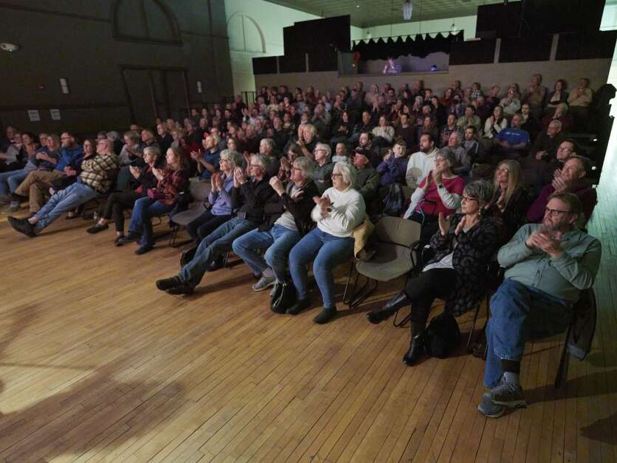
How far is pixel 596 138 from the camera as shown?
235 inches

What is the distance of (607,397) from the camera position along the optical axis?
209 centimetres

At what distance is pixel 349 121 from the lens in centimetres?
810

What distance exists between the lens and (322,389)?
2211 millimetres

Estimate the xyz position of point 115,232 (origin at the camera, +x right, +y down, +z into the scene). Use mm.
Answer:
(-2602, 21, 4779)

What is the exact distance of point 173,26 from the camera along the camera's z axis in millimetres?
11135

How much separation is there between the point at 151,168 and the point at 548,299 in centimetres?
424

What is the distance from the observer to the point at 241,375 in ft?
7.70

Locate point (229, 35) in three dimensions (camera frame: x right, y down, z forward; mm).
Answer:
(-2905, -7154, 12937)

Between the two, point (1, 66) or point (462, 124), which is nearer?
point (462, 124)

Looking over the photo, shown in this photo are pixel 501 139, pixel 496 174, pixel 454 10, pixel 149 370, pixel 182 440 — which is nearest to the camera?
pixel 182 440

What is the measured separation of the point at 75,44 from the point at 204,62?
4.02 metres

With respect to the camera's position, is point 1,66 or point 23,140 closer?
point 23,140

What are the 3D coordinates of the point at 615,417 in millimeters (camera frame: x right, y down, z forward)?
(1703, 1031, 1954)

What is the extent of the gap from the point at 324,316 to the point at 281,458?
1.20 metres

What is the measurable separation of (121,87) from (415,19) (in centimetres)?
1401

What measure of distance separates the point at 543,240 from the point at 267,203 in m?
2.27

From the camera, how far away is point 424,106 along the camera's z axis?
7.25 metres

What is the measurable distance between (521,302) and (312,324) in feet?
4.92

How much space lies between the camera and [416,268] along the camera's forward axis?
2.84m

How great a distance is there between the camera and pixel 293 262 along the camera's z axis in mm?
2951

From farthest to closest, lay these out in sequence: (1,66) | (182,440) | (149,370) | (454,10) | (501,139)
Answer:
(454,10) > (1,66) > (501,139) > (149,370) > (182,440)

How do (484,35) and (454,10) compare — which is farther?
(454,10)
